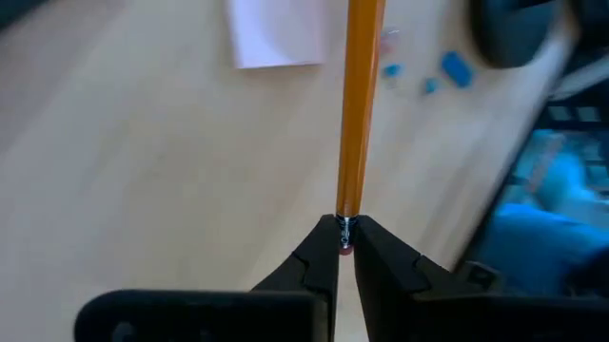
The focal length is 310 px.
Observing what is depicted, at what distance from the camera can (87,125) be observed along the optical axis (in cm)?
20.3

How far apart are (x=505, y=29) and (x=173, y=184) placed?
39.9 centimetres

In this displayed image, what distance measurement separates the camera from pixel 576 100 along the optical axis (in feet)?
1.91

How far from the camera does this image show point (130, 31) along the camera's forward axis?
20.5cm

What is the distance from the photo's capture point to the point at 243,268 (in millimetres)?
276

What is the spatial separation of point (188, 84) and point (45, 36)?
0.09m

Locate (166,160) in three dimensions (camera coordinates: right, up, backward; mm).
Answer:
(-106, 11, -230)

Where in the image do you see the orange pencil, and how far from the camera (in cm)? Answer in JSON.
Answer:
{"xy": [360, 104], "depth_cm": 7.9}

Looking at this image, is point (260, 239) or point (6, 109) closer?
point (6, 109)

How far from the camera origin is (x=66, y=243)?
208 millimetres

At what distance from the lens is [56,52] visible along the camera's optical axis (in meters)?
0.19

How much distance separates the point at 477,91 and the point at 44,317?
483mm

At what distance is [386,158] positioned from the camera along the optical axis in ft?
1.10

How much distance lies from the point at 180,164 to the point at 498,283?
0.42m

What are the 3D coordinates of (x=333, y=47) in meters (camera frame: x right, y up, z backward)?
(0.024, 0.117, -0.281)

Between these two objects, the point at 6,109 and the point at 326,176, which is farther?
the point at 326,176

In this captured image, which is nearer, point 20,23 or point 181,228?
point 20,23

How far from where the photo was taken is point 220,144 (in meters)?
0.25
